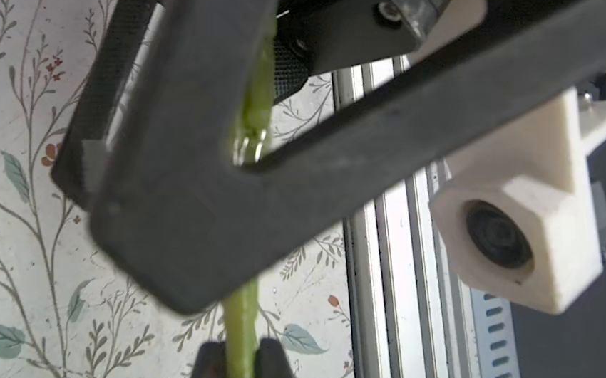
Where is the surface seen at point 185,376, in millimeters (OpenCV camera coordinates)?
(-69, 96, 289)

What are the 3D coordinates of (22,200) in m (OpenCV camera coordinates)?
(-0.149, 0.005, 0.245)

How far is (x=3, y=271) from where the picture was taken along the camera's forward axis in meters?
0.243

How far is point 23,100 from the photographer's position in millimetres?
242

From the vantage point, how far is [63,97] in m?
0.252

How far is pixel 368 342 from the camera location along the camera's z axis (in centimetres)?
35.3

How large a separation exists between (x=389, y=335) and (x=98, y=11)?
279mm

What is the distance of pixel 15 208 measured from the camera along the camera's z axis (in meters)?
0.243

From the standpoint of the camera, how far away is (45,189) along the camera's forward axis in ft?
0.819

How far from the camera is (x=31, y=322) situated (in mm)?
250

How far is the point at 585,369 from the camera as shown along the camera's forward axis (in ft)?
1.489

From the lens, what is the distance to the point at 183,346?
28.7 centimetres

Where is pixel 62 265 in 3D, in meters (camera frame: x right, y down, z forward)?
(-0.130, 0.037, 0.255)

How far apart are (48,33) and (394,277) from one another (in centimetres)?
27.2
